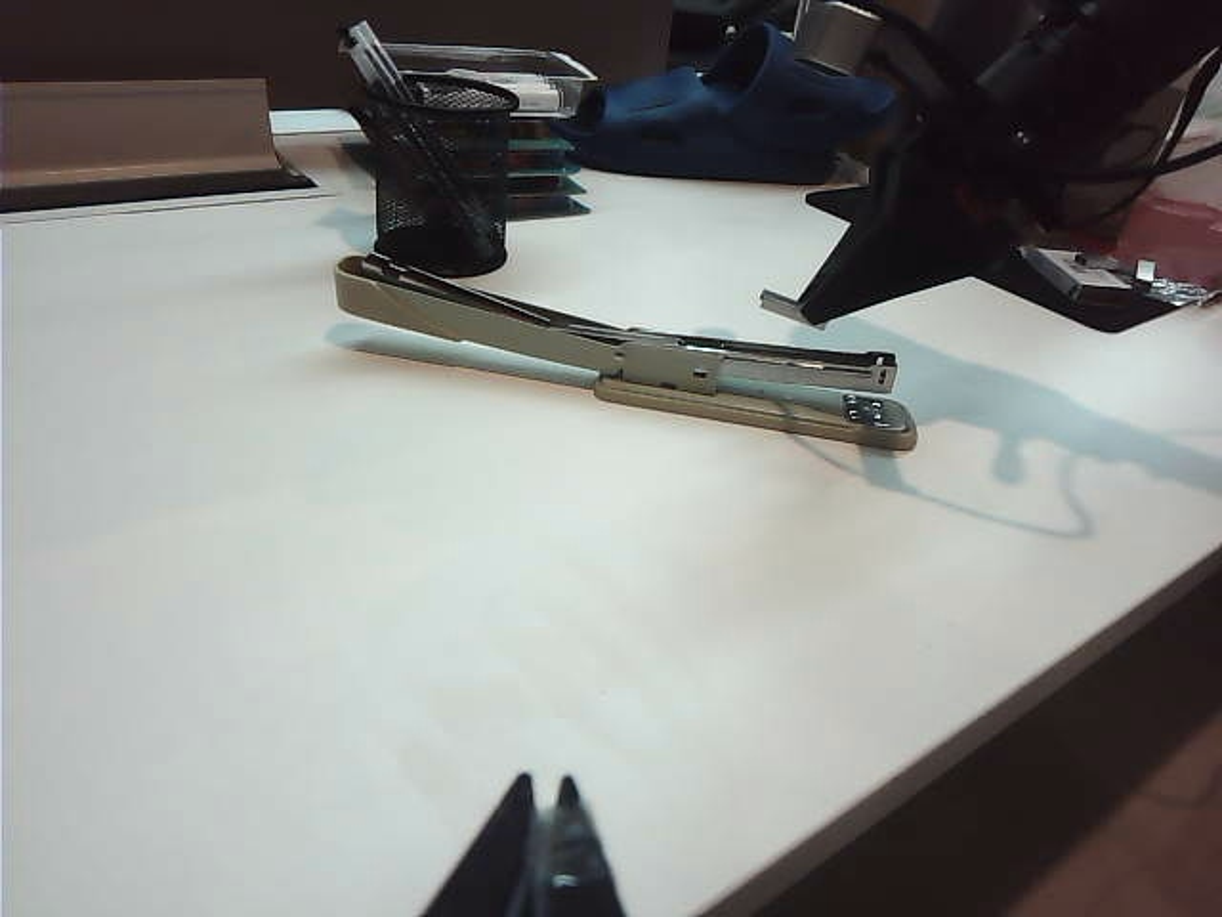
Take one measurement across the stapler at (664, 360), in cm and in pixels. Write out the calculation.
Actual span ≈ 28.8 cm
Edges: (337, 297), (904, 407)
Apparent span = sqrt((904 - 337)^2 + (407 - 297)^2) = 578 px
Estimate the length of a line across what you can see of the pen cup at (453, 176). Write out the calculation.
Actual span ≈ 7.6 cm
Edges: (378, 171), (506, 180)
Apparent span = sqrt((506 - 378)^2 + (180 - 171)^2) = 128 px
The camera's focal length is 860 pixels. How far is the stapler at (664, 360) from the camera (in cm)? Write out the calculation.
Distance = focal length * actual span / apparent span = 860 * 28.8 / 578 = 42.9 cm
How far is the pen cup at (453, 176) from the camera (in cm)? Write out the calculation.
Distance = focal length * actual span / apparent span = 860 * 7.6 / 128 = 51.1 cm
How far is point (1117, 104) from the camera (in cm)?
34.2
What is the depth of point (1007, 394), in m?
0.488
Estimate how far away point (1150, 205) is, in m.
0.666
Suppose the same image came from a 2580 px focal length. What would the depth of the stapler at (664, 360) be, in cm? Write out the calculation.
Distance = focal length * actual span / apparent span = 2580 * 28.8 / 578 = 128.6 cm
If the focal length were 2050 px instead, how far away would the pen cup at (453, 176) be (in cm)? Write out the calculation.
Distance = focal length * actual span / apparent span = 2050 * 7.6 / 128 = 121.7 cm
